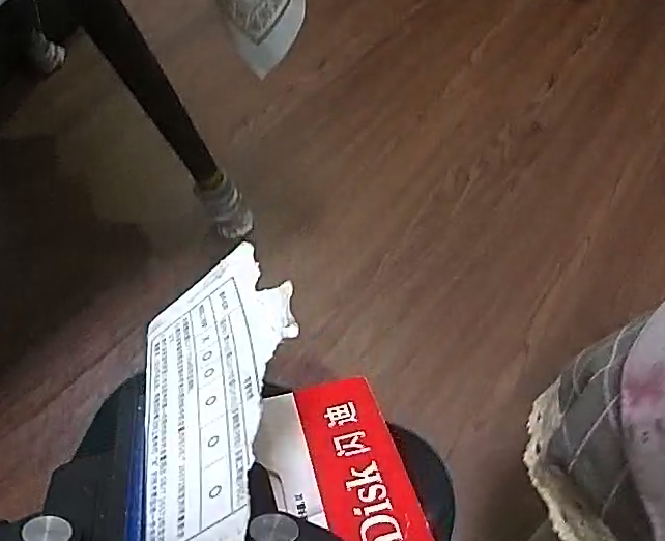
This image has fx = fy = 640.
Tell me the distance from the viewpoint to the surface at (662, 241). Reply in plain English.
It's about 29.0 in away.

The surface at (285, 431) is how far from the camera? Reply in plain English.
Looks like 5.1 in.

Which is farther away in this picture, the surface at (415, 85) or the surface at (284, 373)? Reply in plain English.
It would be the surface at (415, 85).

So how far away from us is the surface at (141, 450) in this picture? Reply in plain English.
4.0 in from the camera.

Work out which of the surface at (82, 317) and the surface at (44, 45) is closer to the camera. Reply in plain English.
That would be the surface at (82, 317).

